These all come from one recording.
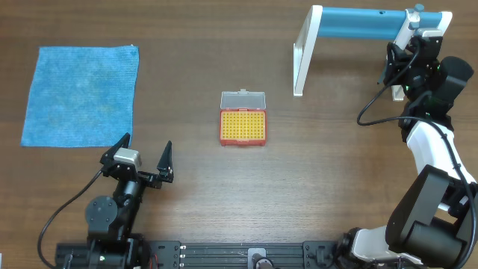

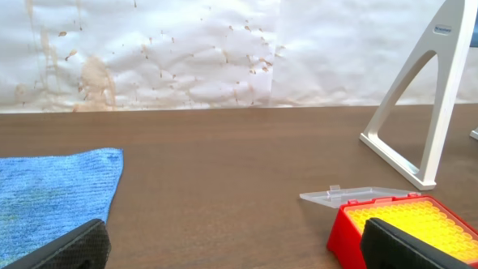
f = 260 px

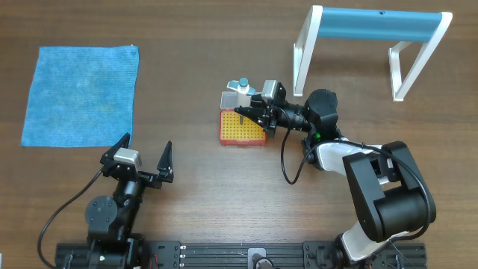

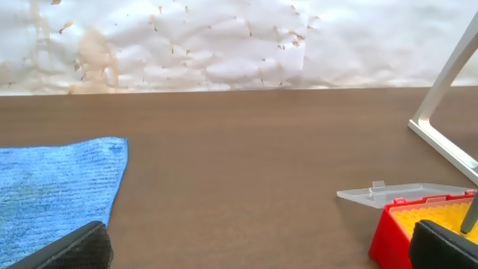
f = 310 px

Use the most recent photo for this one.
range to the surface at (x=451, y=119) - 562mm
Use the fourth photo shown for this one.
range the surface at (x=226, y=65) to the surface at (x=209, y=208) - 339mm
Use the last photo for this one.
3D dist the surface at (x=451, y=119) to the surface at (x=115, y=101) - 621mm
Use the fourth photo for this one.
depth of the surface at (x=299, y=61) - 627mm
